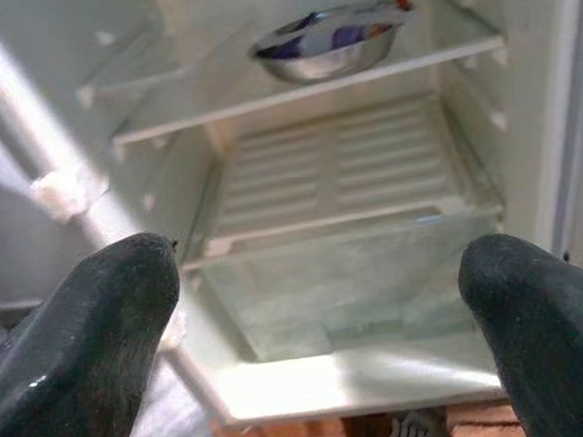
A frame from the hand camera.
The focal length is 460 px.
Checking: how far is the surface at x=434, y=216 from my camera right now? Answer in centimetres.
About 51.2 centimetres
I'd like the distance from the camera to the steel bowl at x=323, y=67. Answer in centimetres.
About 41.5 centimetres
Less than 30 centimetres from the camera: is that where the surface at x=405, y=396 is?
No
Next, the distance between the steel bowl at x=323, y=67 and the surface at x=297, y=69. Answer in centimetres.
About 2.5 centimetres
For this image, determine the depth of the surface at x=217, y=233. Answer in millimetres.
About 572 millimetres
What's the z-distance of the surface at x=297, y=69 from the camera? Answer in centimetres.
About 42.5 centimetres
